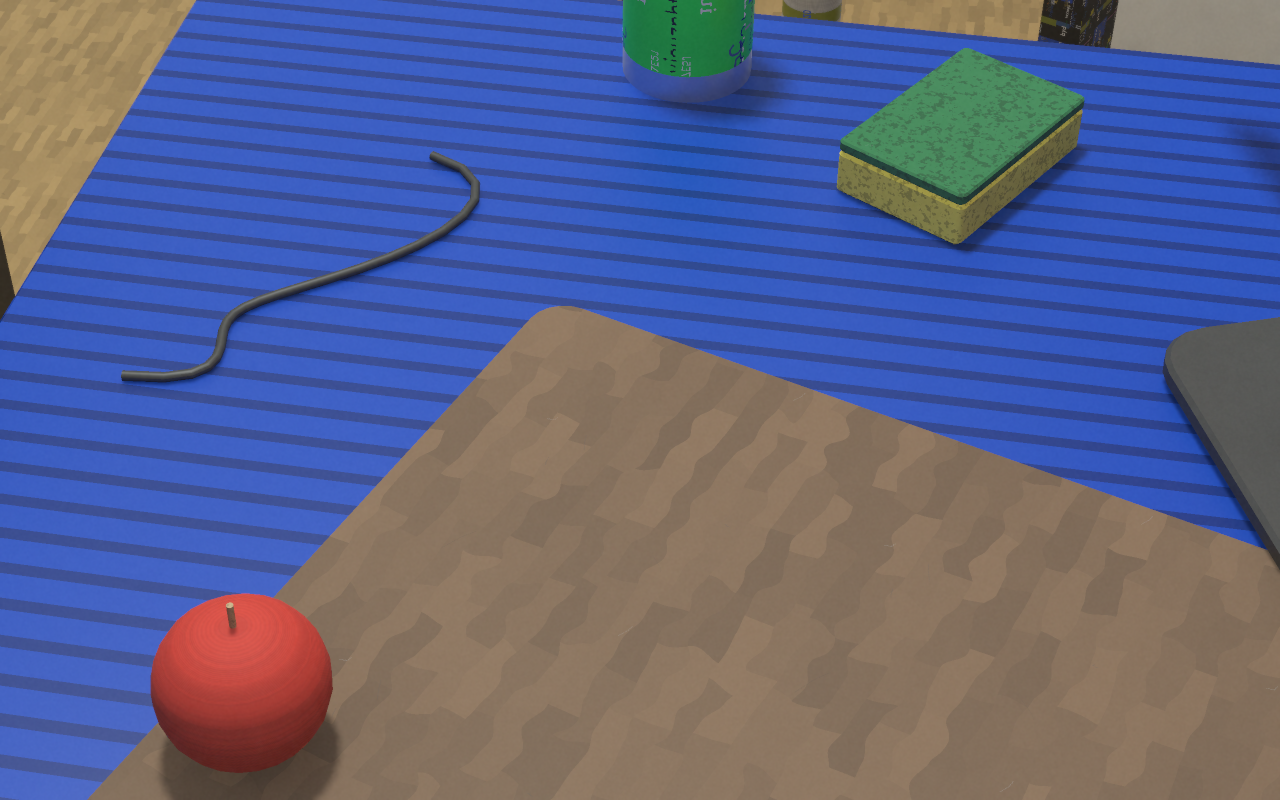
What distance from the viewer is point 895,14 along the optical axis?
277.7cm

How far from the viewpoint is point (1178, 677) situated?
2.658ft

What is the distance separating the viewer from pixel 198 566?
0.852 metres

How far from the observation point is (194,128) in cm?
107.5

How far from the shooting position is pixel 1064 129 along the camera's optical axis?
41.21 inches

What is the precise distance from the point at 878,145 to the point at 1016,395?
15.3 cm

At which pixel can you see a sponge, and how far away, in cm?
(959, 144), 102.0 cm

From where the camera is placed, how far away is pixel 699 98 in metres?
1.095

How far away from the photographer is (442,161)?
1.050 metres

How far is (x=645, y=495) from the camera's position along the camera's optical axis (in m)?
0.880

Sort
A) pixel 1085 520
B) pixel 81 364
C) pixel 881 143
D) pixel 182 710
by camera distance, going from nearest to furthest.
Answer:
1. pixel 182 710
2. pixel 1085 520
3. pixel 81 364
4. pixel 881 143

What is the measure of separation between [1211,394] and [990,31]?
1.902 m

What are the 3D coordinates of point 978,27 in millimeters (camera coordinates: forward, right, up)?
(2756, 423, 466)

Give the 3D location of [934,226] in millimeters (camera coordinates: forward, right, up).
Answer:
(1010, 135, 80)

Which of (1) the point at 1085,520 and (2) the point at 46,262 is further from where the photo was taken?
(2) the point at 46,262

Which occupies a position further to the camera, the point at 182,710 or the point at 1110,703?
the point at 1110,703

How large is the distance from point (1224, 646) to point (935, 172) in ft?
0.917

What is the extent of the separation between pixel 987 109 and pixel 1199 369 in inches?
7.26
